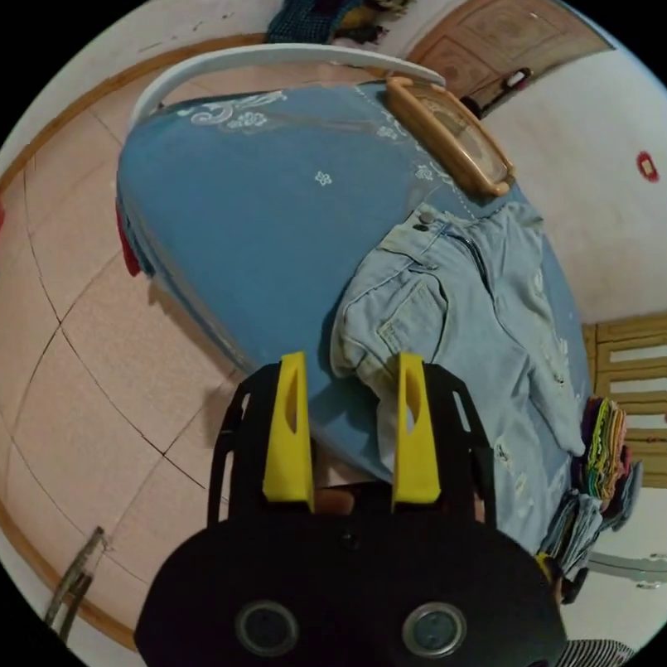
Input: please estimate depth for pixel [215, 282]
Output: 262 mm
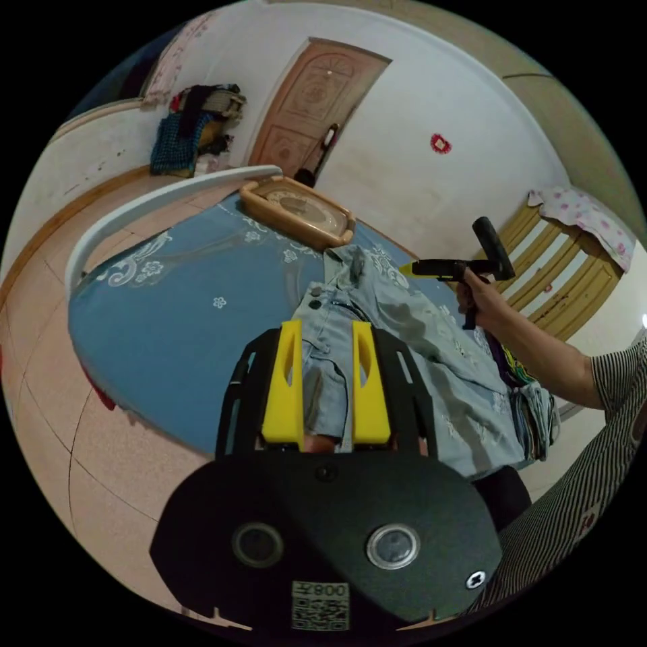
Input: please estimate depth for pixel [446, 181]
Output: 1864 mm
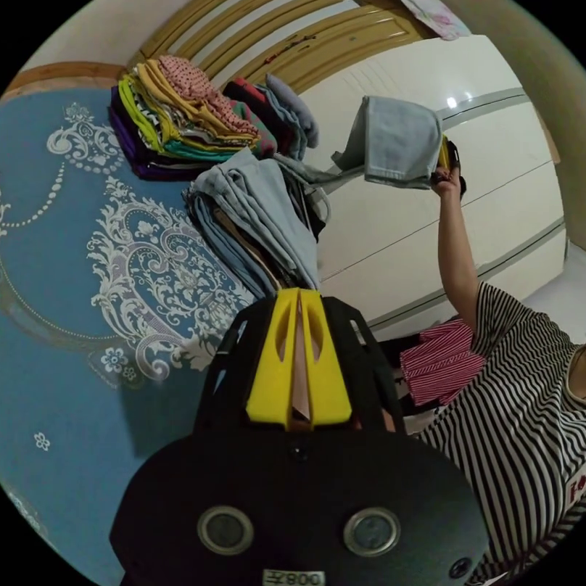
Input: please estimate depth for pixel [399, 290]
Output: 1642 mm
